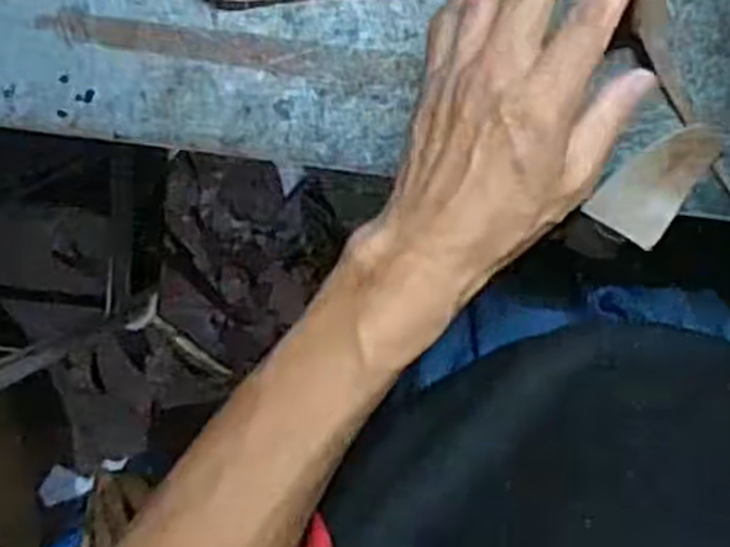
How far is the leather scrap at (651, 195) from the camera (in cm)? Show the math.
Endpoints: (700, 124), (600, 241)
Physical size ≈ 7.4 cm
Apparent size = √((700 - 600)² + (241 - 124)²) = 154 px
Focal length ≈ 910 px
Distance = focal length · physical size / apparent size = 910 · 7.4 / 154 = 43.7 cm
